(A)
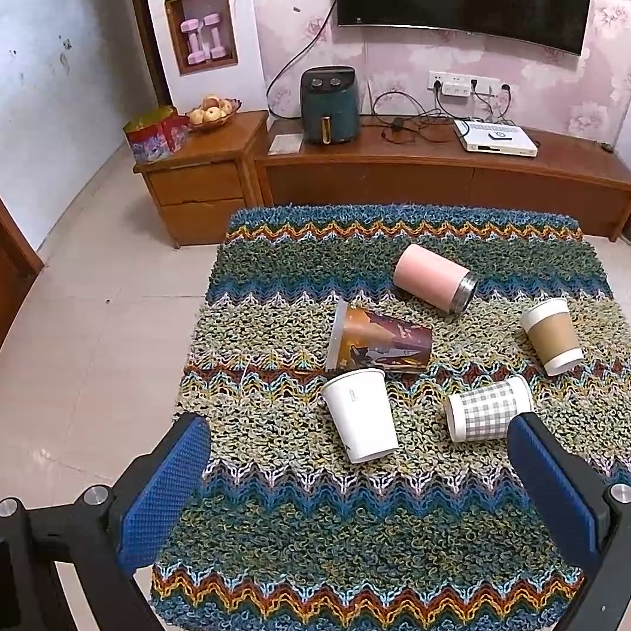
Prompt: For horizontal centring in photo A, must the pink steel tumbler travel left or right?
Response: left

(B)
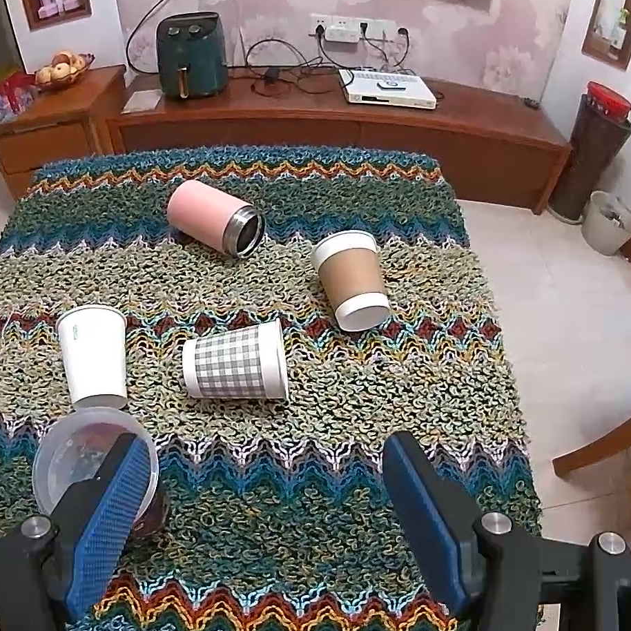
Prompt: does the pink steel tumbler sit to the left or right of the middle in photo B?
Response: left

